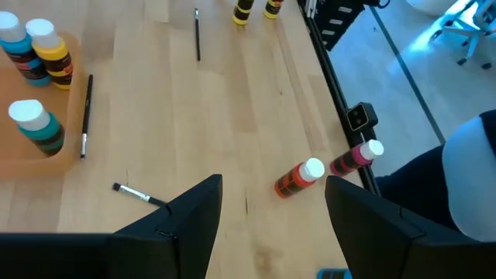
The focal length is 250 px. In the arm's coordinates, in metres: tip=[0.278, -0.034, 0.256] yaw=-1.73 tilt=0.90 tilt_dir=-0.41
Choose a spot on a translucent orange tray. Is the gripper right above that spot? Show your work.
Translucent orange tray: pixel (25, 162)
Where the gripper would land: (198, 250)
Gap right in the image: about -0.195 m
Gap up in the image: about 0.071 m
Image right, in the arm's axes = (cos(yaw), sin(yaw)) = (cos(-1.73), sin(-1.73)) = (-0.159, -0.987)
Image up, in the arm's axes = (-sin(yaw), cos(yaw)) = (0.987, -0.159)
Move = gap right * image right + gap up * image up = -0.195 * (-0.159, -0.987) + 0.071 * (0.987, -0.159) = (0.101, 0.181) m
New position = tip + move = (0.278, -0.034) + (0.101, 0.181) = (0.379, 0.147) m
Length of the move = sqrt(0.101^2 + 0.181^2) = 0.207 m
Lined up (within 0.02 m)? 0.207 >= 0.02, so no
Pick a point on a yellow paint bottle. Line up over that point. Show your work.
Yellow paint bottle: pixel (49, 43)
Where the gripper would land: (198, 250)
Gap right in the image: about -0.211 m
Gap up in the image: about 0.210 m
Image right, in the arm's axes = (cos(yaw), sin(yaw)) = (cos(-1.73), sin(-1.73)) = (-0.159, -0.987)
Image up, in the arm's axes = (-sin(yaw), cos(yaw)) = (0.987, -0.159)
Move = gap right * image right + gap up * image up = -0.211 * (-0.159, -0.987) + 0.210 * (0.987, -0.159) = (0.241, 0.175) m
New position = tip + move = (0.278, -0.034) + (0.241, 0.175) = (0.519, 0.141) m
Length of the move = sqrt(0.241^2 + 0.175^2) = 0.298 m
Lined up already (within 0.02 m)? 0.298 >= 0.02, so no
